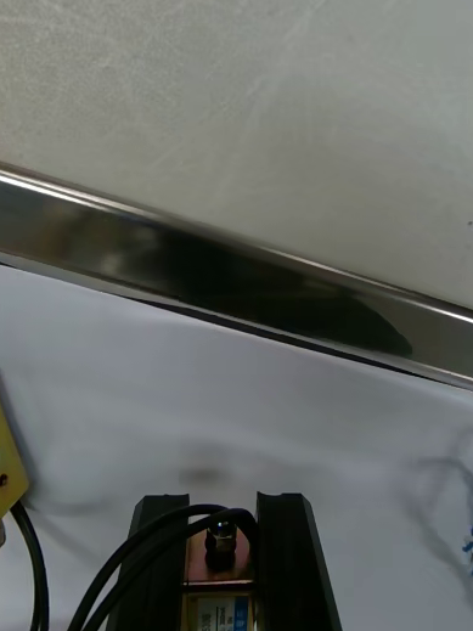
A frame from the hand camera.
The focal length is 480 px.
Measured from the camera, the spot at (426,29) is 9 cm away.
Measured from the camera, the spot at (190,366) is 11 cm away.
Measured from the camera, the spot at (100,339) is 10 cm away.
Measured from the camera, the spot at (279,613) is 8 cm away.
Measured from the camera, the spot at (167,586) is 8 cm away.
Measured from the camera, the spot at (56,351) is 10 cm away.
